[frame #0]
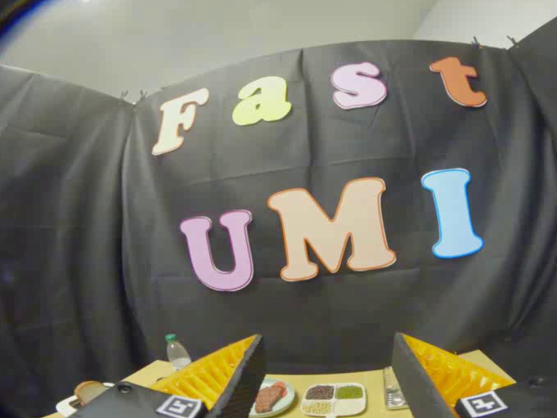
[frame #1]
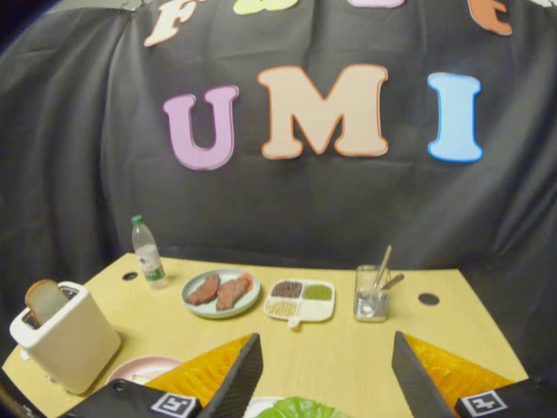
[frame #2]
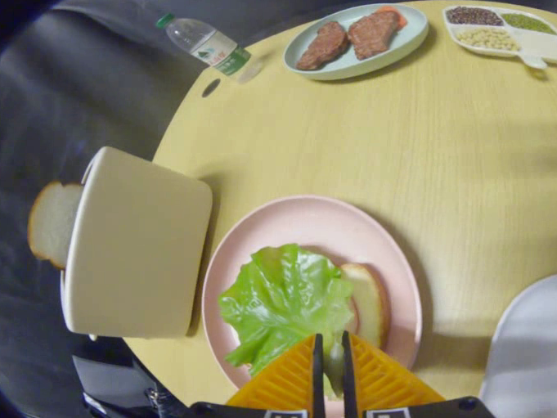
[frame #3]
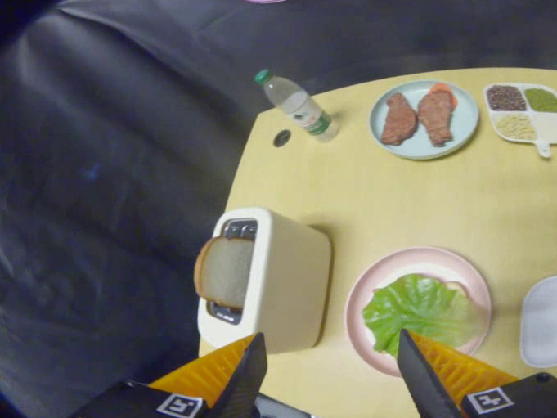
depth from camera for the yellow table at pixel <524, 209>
0.261 metres
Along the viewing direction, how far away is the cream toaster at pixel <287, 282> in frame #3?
0.343 metres
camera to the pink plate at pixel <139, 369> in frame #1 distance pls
0.375 metres
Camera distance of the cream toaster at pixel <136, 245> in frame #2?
0.257 metres
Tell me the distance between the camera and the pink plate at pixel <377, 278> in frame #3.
0.358 metres
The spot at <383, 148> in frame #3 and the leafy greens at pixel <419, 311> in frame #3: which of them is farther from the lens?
The spot at <383, 148> in frame #3
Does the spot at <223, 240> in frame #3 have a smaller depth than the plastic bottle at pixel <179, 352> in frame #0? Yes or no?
Yes
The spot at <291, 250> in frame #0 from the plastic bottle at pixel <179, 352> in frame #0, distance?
0.502 metres
